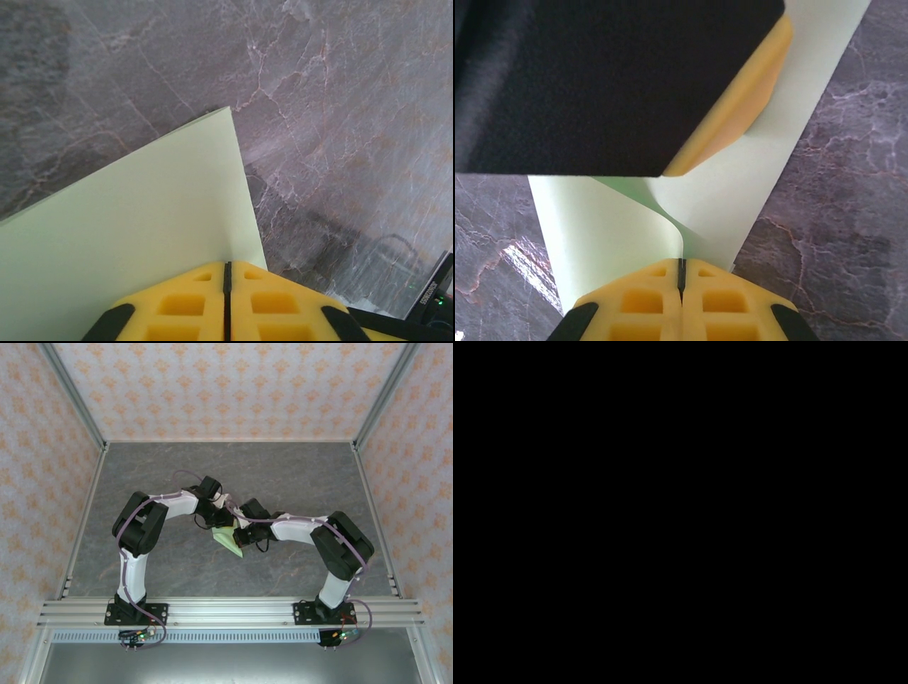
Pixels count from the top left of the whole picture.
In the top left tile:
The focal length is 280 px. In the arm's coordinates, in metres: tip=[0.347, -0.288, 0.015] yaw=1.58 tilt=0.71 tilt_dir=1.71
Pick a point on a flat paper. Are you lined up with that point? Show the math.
Flat paper: pixel (142, 227)
Spot straight below the gripper: (223, 272)
Error right in the image ≈ -0.027 m
Error up in the image ≈ 0.030 m
Image right, in the arm's axes = (cos(yaw), sin(yaw)) = (cos(1.58), sin(1.58)) = (-0.009, 1.000)
Image up, in the arm's axes = (-sin(yaw), cos(yaw)) = (-1.000, -0.009)
Move = error right × image right + error up × image up = -0.027 × (-0.009, 1.000) + 0.030 × (-1.000, -0.009) = (-0.030, -0.027) m
Goal = tip + move = (0.347, -0.288) + (-0.030, -0.027) = (0.317, -0.315) m
Distance to move = √((-0.030)² + (-0.027)²) = 0.040 m
Lined up (within 0.02 m)? 0.040 ≥ 0.02, so no
